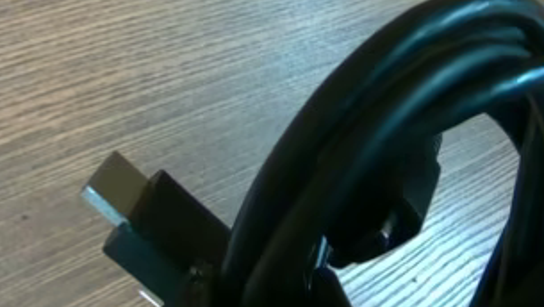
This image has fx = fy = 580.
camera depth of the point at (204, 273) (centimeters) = 9.1
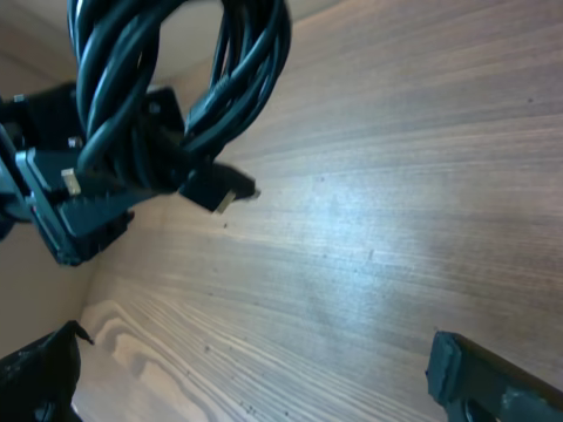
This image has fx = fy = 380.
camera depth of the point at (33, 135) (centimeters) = 20.4
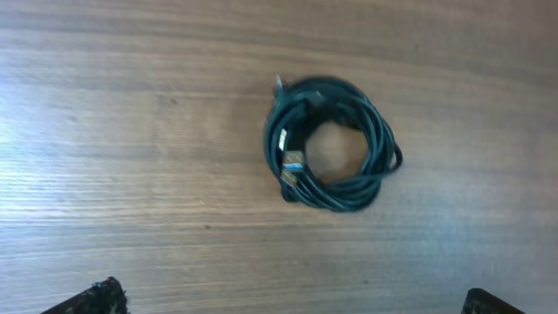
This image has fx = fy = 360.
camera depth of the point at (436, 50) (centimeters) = 35.6
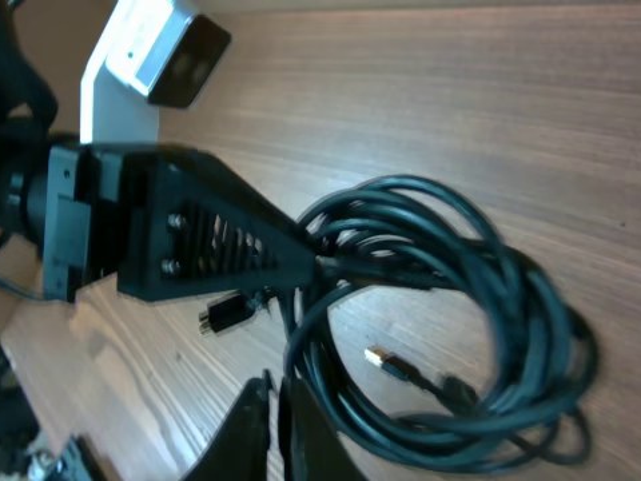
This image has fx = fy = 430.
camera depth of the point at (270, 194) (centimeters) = 58.4
